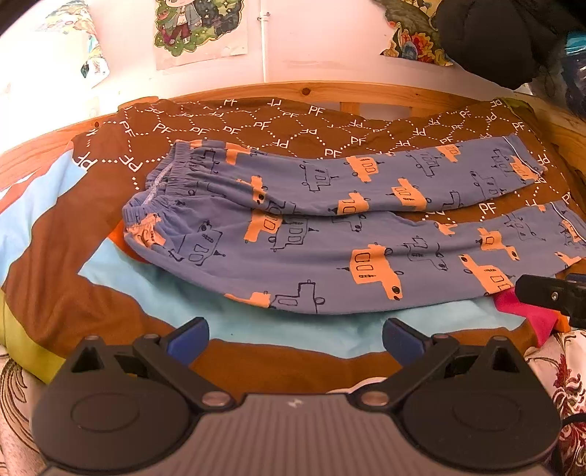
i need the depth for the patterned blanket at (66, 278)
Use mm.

147 millimeters

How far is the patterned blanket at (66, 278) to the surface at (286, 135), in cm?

46.0 centimeters

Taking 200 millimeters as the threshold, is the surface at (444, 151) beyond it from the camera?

yes

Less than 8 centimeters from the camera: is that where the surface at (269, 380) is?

no

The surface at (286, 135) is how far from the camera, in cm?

50.0 centimeters

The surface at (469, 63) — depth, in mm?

372 millimeters

